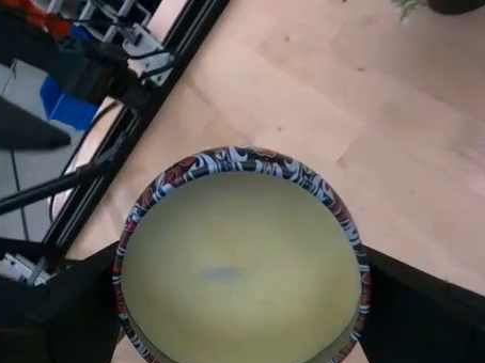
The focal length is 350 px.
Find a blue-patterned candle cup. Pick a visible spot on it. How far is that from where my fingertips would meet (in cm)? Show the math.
Where the fingertips would meet: pixel (230, 252), depth ≈ 10.9 cm
Blue-patterned candle cup: pixel (222, 164), depth ≈ 7.6 cm
Forward = object depth − fingertip depth = 7.6 − 10.9 = -3.3 cm
Right of the fingertips ≈ -0.5 cm
Down from the fingertips ≈ -2.5 cm
Straight-line distance = √(forward² + right² + down²) = √((-3.3)² + (-0.5)² + (-2.5)²) = 4.2 cm
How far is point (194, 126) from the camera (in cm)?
50.5
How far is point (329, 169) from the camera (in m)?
0.35
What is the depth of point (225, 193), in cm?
8.2
